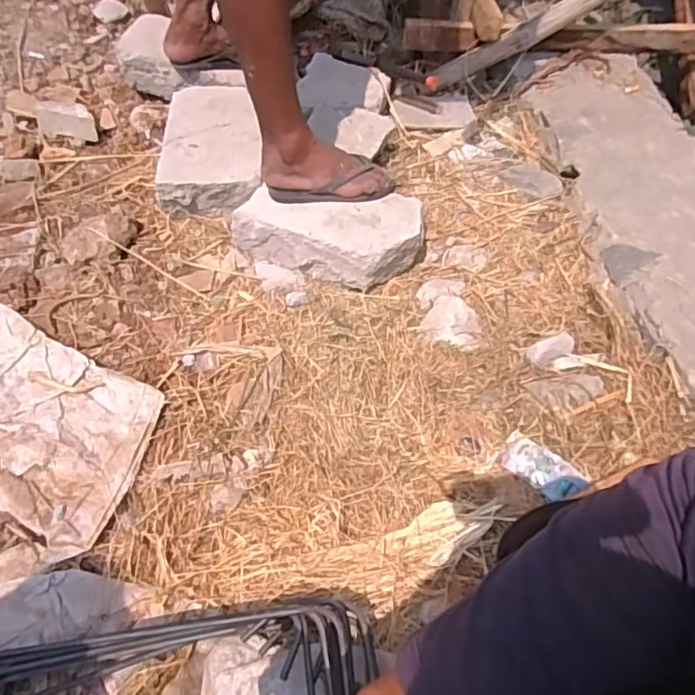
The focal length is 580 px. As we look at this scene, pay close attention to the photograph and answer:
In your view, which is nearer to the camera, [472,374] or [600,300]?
[472,374]

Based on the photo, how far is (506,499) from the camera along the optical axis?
2.434 feet

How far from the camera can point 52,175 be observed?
1.213 metres

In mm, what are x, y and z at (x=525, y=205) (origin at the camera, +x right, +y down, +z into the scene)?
(371, -300, 1225)

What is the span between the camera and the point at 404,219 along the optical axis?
3.400ft

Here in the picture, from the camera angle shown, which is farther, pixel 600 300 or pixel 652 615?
pixel 600 300

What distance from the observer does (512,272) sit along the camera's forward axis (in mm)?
1104

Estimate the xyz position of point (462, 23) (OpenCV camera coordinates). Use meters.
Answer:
(0.292, -0.830, 1.465)

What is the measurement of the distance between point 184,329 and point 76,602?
432mm

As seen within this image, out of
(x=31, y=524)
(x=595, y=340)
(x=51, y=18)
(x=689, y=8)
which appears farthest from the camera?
(x=689, y=8)

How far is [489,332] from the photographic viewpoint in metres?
0.991

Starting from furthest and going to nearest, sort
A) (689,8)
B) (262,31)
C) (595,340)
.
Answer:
(689,8), (595,340), (262,31)

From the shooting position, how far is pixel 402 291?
42.19 inches

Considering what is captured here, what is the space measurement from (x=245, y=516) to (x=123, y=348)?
379 millimetres

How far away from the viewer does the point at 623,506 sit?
308 mm

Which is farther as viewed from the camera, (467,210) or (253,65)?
(467,210)

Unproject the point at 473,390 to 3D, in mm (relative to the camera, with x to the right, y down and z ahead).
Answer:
(189, 63, 894)

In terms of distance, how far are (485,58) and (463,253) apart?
0.635 metres

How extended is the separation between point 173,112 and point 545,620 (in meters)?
1.216

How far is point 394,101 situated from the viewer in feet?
4.677

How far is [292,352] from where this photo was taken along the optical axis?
36.55 inches

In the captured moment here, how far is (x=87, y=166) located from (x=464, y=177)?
839 millimetres

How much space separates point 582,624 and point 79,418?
0.759 meters
